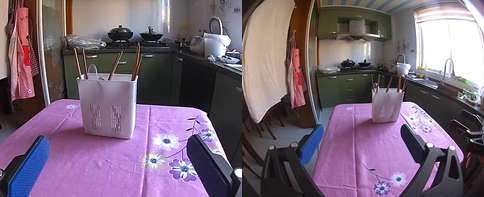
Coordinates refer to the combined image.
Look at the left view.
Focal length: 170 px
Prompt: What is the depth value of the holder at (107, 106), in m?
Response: Approximately 0.404 m.

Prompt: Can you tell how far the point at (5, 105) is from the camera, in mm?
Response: Estimated at 1967 mm.

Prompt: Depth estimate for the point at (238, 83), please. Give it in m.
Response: Estimated at 0.802 m.

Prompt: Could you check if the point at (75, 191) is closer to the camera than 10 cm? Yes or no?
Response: No

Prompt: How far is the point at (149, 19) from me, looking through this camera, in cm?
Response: Roughly 218.9 cm.

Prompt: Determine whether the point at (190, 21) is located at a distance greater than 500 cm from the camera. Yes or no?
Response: No

